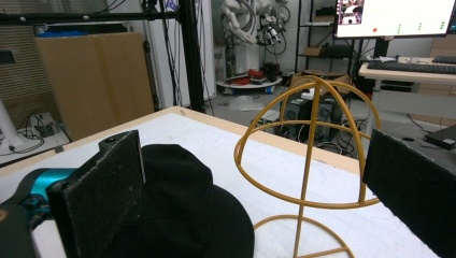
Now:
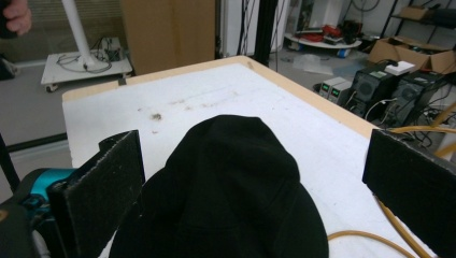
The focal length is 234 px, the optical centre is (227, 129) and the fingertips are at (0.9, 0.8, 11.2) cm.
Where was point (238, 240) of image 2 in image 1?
[168, 230]
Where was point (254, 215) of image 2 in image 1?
[179, 210]
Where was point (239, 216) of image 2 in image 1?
[167, 214]
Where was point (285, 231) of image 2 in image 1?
[205, 218]
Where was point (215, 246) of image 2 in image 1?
[150, 238]
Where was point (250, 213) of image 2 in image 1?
[175, 209]
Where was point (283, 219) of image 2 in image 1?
[202, 209]
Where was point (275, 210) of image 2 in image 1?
[195, 204]
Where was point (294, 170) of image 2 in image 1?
[207, 174]
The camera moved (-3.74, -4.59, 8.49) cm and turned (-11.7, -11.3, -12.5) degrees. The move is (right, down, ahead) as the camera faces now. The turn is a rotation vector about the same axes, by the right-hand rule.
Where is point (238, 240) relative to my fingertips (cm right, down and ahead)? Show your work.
In image 1: (168, 230)
Lens distortion: small
With the camera's turn undone = (168, 230) rotated by (11.7, 11.3, 12.5) degrees = (204, 166)
Shift in y = 166 − 240 = -74 px
Pixels from centre = 166 − 129 = 37 px
Depth = (focal length × move down − pixels from centre × move ahead) ÷ shift = (234 × (-4.59) − 37 × 8.49) ÷ (-74) = (-1074.06 − 314.13) ÷ (-74) = -1388.19 ÷ (-74) = 18.8 cm
Right of the camera = (x − centre x) × depth ÷ focal length = (238 − 227) × 18.8 ÷ 234 = 0.9 cm
Down from the camera = (y − centre y) × depth ÷ focal length = (240 − 129) × 18.8 ÷ 234 = 8.9 cm
Offset = (right, down, depth) − fingertips = (0.9, 8.9, 18.8) − (0.9, 0.8, 11.2) = (0.0, 8.1, 7.6) cm
Between the fingers? no
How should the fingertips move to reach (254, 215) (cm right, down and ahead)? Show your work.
In image 1: (179, 210)
Lens distortion: small
With the camera's turn undone = (179, 210) rotated by (11.7, 11.3, 12.5) degrees = (216, 152)
Shift in y = 152 − 215 = -63 px
Pixels from centre = 152 − 129 = 23 px
Depth = (focal length × move down − pixels from centre × move ahead) ÷ shift = (234 × (-4.59) − 23 × 8.49) ÷ (-63) = (-1074.06 − 195.27) ÷ (-63) = -1269.33 ÷ (-63) = 20.1 cm
Right of the camera = (x − centre x) × depth ÷ focal length = (254 − 227) × 20.1 ÷ 234 = 2.3 cm
Down from the camera = (y − centre y) × depth ÷ focal length = (215 − 129) × 20.1 ÷ 234 = 7.4 cm
Offset = (right, down, depth) − fingertips = (2.3, 7.4, 20.1) − (0.9, 0.8, 11.2) = (1.4, 6.6, 8.9) cm
Between the fingers? no
